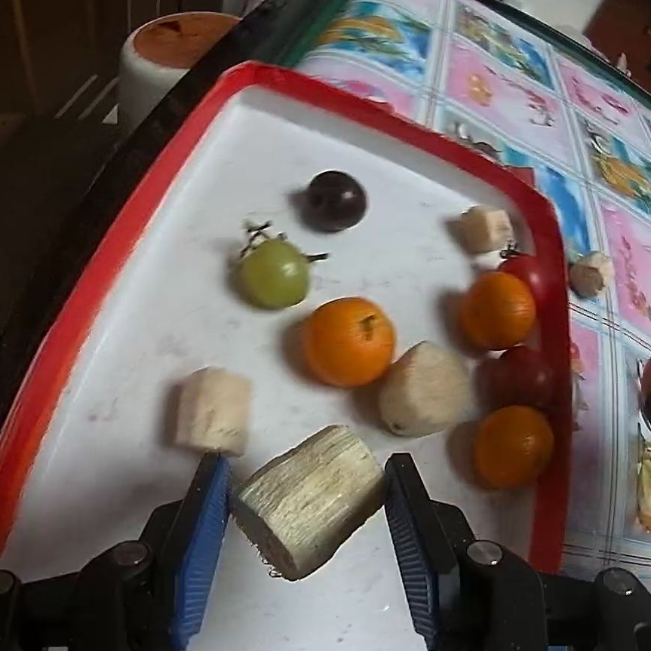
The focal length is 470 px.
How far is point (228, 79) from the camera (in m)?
0.207
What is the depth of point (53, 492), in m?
0.140
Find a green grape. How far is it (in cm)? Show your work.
Position in the image: (272, 274)
Opposite edges: (237, 273), (309, 273)
Span in the image = 309 - 237 = 72 px
Actual span ≈ 2.8 cm
Distance = focal length * actual span / span in the image = 470 * 2.8 / 72 = 18.3 cm
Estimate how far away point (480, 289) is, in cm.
19.4
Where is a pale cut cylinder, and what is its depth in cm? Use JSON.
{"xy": [302, 502], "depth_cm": 10.3}
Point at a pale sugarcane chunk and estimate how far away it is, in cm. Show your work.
Position in the image: (213, 404)
Opposite edges: (179, 405), (248, 414)
Span in the image = sqrt((248 - 179)^2 + (414 - 405)^2) = 70 px
Actual span ≈ 2.3 cm
Distance = focal length * actual span / span in the image = 470 * 2.3 / 70 = 15.4 cm
